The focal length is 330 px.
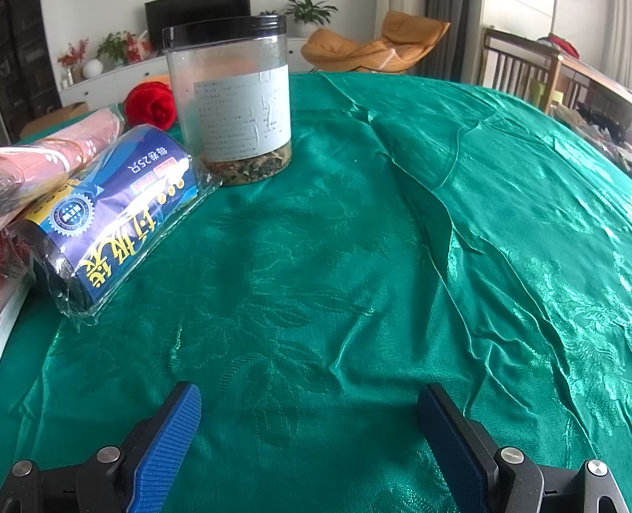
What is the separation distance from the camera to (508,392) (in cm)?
11.0

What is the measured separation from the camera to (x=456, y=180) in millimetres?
234

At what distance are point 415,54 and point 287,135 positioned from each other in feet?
6.60

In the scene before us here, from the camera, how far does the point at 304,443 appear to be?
0.10 m

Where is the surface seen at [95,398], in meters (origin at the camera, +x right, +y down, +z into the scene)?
(-0.092, 0.056, 0.106)

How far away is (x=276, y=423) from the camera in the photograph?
105 mm

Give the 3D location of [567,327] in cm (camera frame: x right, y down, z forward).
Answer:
(13.2, 3.2, 13.3)

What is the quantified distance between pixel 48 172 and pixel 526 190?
1.060 feet

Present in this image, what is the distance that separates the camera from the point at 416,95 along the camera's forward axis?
43.1cm

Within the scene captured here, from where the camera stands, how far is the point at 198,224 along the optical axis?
19.2 cm

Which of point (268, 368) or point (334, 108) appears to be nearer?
point (268, 368)

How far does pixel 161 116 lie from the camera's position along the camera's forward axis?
0.987 feet

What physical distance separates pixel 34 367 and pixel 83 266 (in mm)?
61

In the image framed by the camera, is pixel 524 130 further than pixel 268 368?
Yes

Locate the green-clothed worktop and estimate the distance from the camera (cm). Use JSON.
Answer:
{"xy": [363, 266], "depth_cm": 16.3}

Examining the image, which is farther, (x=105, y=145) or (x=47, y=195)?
(x=105, y=145)

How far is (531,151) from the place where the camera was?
0.31m

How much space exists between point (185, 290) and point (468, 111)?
429 millimetres
